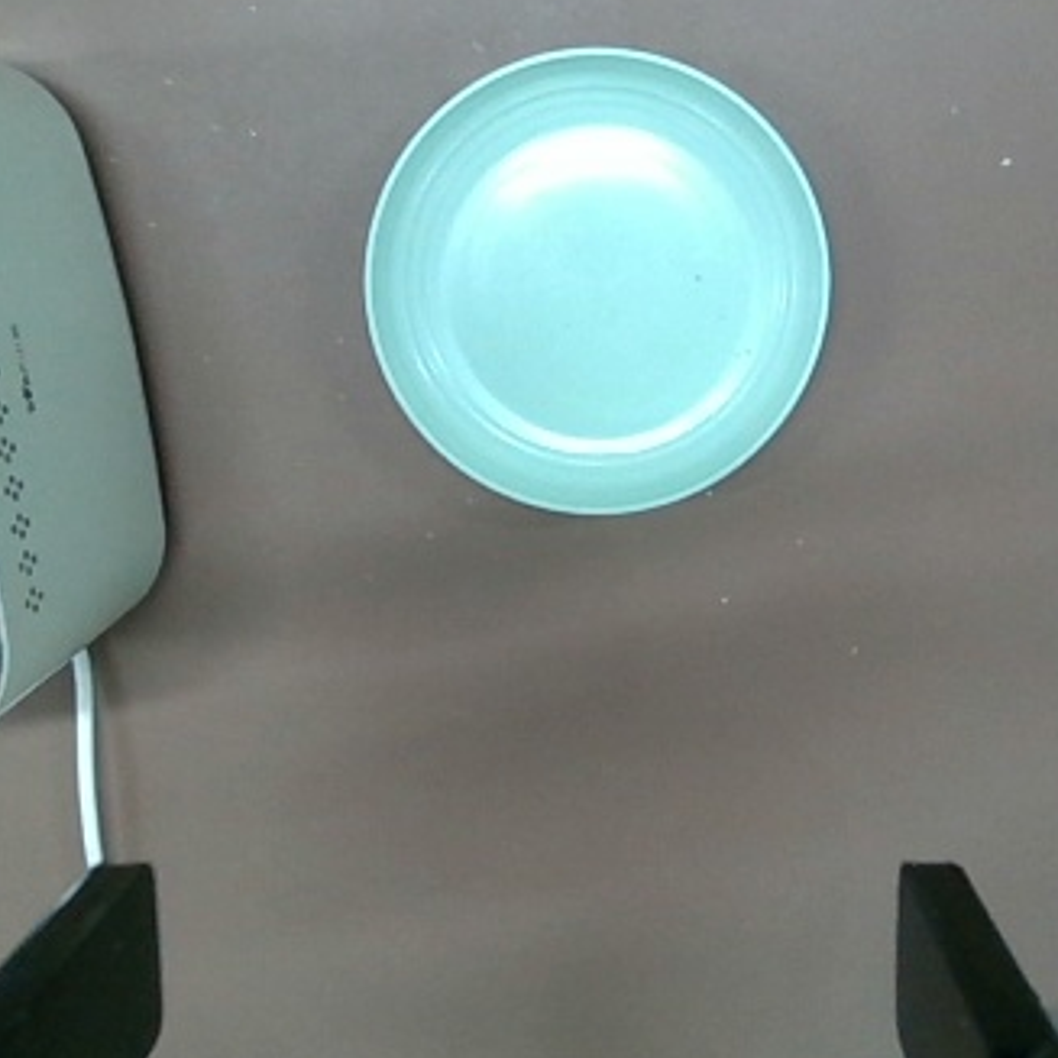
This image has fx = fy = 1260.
The width across the blue plate near (596, 263) works out to 0.200 m.
The distance between the lens and the blue plate near (596, 263) is 0.555 m.
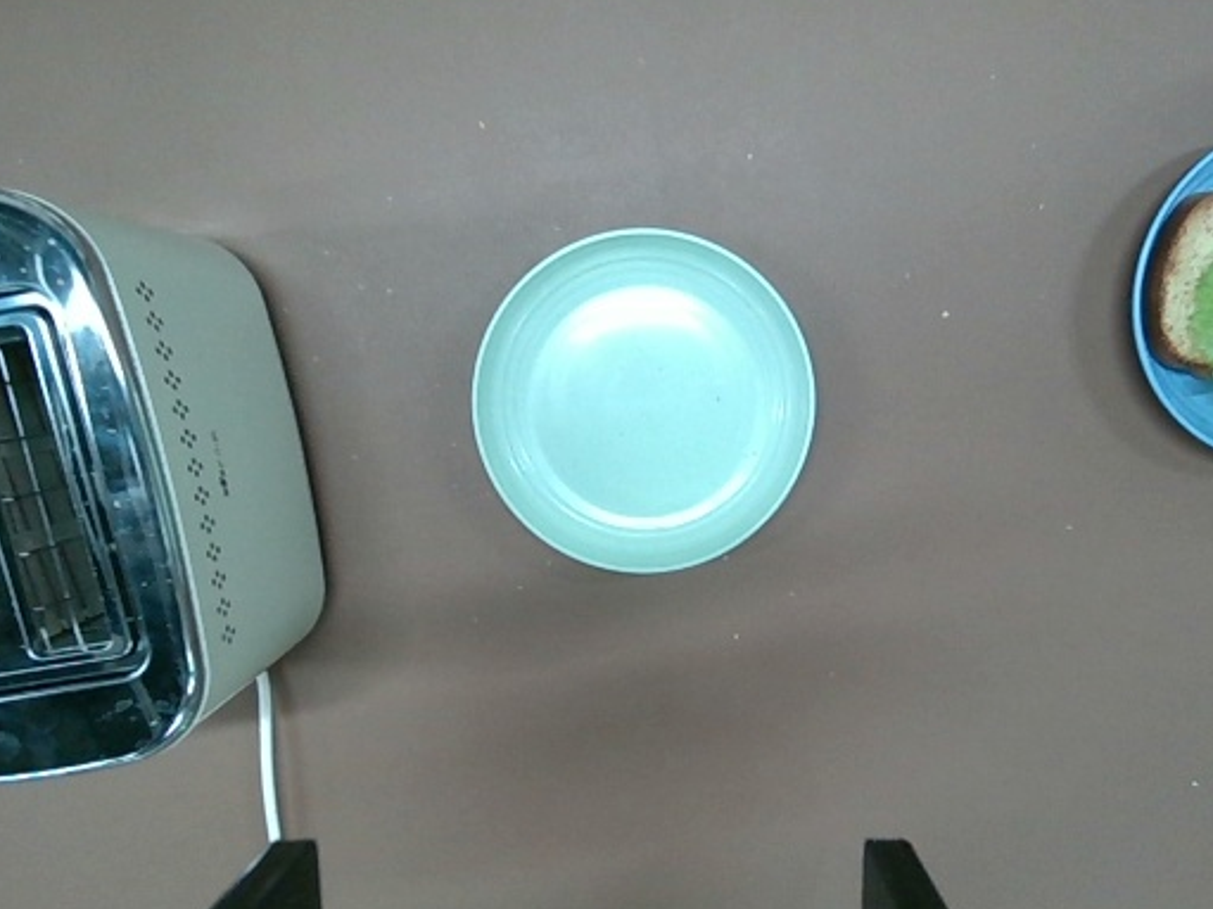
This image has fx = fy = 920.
The distance between the lens and the slice near (1211, 221) is 0.523 m.
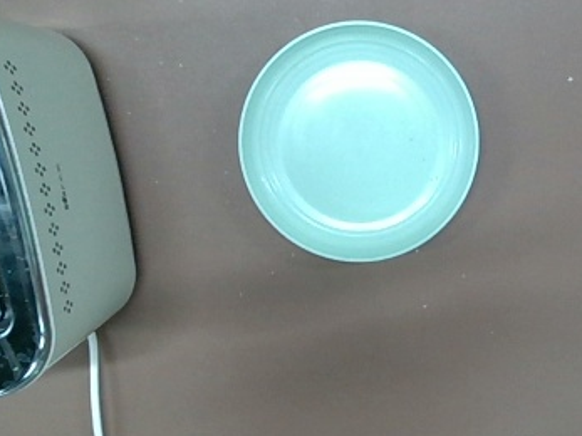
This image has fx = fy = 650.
The distance between the lens and the mint-green plate is 0.555 m.
